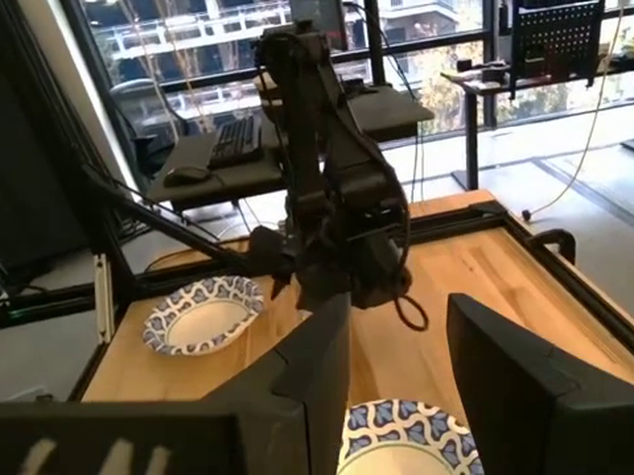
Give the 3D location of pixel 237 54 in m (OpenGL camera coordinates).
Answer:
(-0.614, 1.430, -3.419)

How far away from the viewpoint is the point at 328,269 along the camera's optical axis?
0.543 metres

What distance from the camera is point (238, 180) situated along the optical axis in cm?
113.5

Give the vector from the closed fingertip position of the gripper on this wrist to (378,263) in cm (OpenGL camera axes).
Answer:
(5.0, -1.1, -38.8)

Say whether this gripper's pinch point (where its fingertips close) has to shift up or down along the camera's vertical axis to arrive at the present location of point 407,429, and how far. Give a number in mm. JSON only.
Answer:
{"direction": "down", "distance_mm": 182}

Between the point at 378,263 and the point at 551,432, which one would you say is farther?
the point at 378,263

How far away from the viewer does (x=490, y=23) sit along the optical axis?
132.88 inches

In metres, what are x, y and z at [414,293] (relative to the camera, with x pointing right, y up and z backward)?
(0.159, -0.091, -0.685)

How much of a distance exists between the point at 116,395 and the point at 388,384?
37.6 cm

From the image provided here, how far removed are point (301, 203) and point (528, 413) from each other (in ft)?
1.666

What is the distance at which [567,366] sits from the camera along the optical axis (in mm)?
63

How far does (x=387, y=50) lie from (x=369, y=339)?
332.1cm

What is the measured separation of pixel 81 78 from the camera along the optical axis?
316.4 cm

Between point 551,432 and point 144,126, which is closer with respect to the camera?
point 551,432

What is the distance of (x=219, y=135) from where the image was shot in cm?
145.5

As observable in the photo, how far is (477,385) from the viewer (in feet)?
0.264

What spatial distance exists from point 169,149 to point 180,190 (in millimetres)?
2529

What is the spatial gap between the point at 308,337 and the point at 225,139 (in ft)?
4.481

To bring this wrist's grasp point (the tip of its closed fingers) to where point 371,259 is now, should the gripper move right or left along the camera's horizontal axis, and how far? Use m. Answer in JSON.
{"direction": "right", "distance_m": 0.043}

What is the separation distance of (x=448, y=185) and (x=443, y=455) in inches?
107.53

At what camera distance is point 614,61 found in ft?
7.070

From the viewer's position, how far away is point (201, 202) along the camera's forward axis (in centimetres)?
112.7

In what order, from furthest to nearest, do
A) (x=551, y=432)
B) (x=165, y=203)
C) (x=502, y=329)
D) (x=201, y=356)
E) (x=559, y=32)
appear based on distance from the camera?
(x=559, y=32) > (x=165, y=203) > (x=201, y=356) > (x=502, y=329) > (x=551, y=432)

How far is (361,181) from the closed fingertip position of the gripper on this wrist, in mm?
362

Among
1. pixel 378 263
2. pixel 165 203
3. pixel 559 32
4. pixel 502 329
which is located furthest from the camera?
pixel 559 32

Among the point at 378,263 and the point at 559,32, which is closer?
the point at 378,263

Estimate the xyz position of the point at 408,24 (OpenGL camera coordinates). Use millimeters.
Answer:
(743, 1719, -3375)
